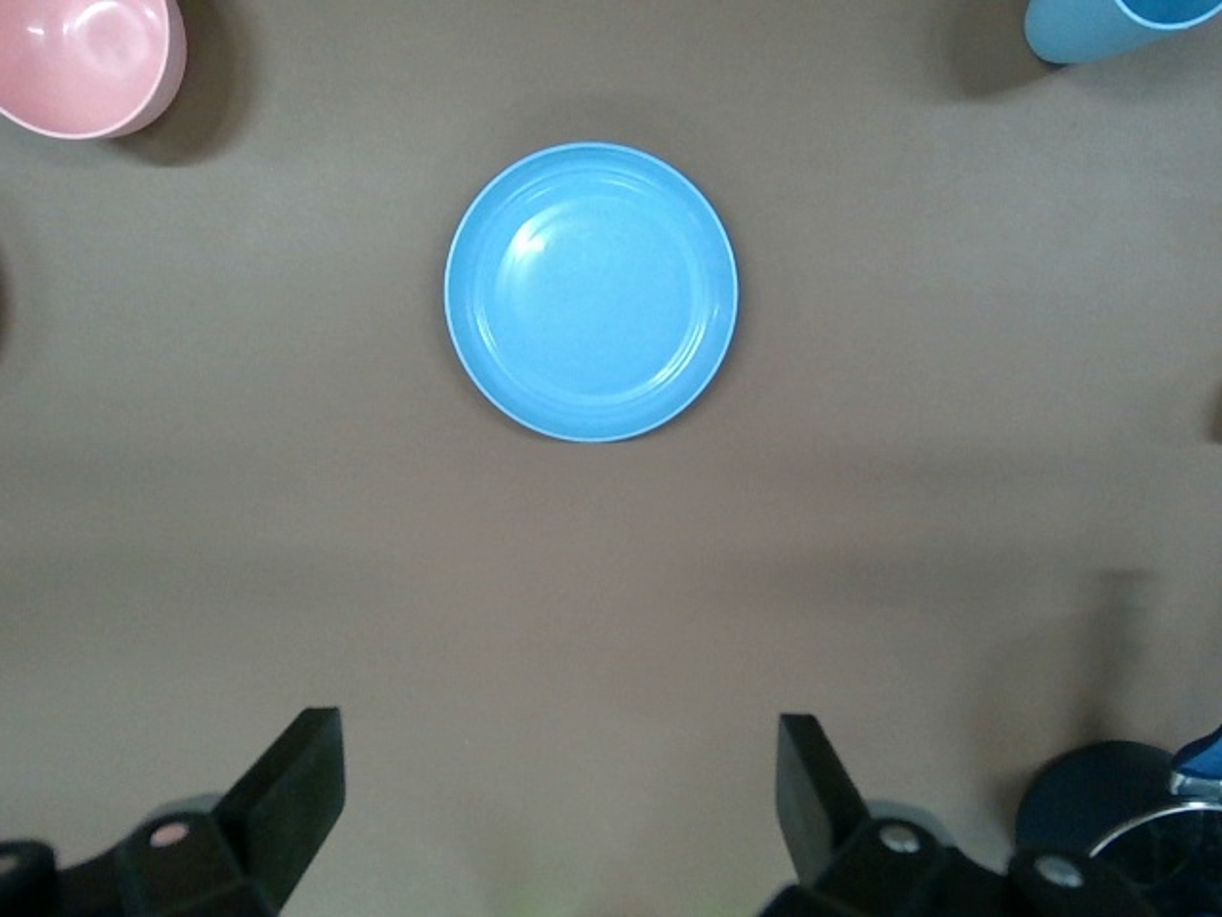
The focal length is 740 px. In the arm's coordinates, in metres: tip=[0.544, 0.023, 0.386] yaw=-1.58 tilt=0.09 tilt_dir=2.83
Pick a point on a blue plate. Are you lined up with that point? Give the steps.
Blue plate: pixel (592, 281)
Going straight down, the gripper lands at: (608, 443)
Offset right in the image: about -0.010 m
Offset up in the image: about 0.112 m
Image right, in the arm's axes = (cos(yaw), sin(yaw)) = (cos(-1.58), sin(-1.58)) = (-0.009, -1.000)
Image up, in the arm's axes = (-sin(yaw), cos(yaw)) = (1.000, -0.009)
Move = offset right * image right + offset up * image up = -0.010 * (-0.009, -1.000) + 0.112 * (1.000, -0.009) = (0.112, 0.009) m
Target = tip + move = (0.544, 0.023) + (0.112, 0.009) = (0.656, 0.032) m
Length of the move = sqrt(0.112^2 + 0.009^2) = 0.112 m
Lined up (within 0.02 m)? 0.112 >= 0.02, so no
